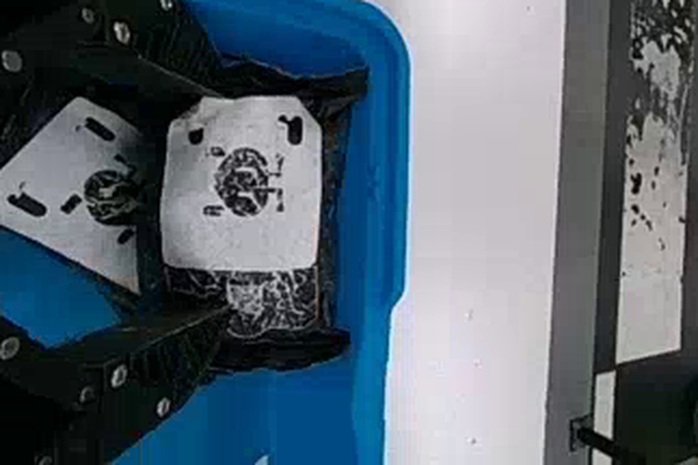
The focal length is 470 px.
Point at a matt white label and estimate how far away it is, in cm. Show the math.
Pixel: (240, 200)
Endpoints: (240, 100), (240, 269)
Size in the image = 269 - 100 = 169 px
Real size ≈ 6.1 cm
Depth = focal length * real size / size in the image = 470 * 6.1 / 169 = 17.0 cm
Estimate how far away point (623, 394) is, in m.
1.646
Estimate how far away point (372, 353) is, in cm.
19.5
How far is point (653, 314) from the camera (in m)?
1.721
